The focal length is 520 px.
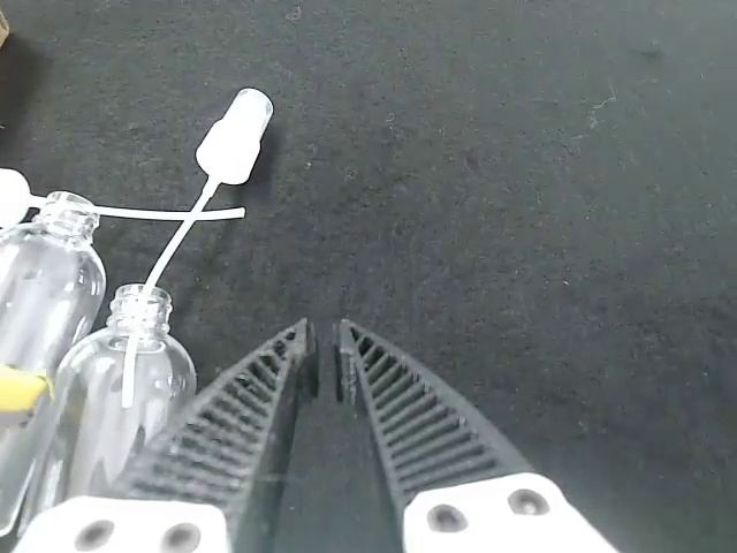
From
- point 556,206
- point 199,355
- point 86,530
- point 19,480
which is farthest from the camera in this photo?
point 556,206

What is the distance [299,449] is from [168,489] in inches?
3.85

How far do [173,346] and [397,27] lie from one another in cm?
20.9

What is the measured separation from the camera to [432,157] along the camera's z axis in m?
0.241

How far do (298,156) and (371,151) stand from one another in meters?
0.034

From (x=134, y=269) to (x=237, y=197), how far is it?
0.051 meters

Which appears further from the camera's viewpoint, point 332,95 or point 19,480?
point 332,95

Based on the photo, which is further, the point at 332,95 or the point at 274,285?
the point at 332,95

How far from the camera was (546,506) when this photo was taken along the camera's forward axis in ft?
0.256

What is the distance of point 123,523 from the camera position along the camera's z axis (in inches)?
2.92

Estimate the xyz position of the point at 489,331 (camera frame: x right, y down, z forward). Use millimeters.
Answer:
(50, 24, 201)

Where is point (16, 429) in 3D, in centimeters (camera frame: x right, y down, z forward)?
(-10.1, 4.7, 15.3)

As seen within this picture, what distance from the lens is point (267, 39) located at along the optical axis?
27.5cm

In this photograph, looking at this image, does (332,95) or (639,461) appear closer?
(639,461)

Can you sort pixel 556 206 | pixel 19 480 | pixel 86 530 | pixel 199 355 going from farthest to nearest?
1. pixel 556 206
2. pixel 199 355
3. pixel 19 480
4. pixel 86 530

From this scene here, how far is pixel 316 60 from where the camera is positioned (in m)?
0.269

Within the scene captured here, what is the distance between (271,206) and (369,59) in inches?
4.08

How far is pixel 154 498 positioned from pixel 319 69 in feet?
0.755

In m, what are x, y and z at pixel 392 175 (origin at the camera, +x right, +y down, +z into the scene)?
(0.014, -0.043, 0.235)

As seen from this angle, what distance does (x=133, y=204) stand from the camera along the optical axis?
22.2 centimetres

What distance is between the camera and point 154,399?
0.521ft

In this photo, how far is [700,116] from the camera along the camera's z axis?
259mm

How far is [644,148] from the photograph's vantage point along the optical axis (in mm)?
248
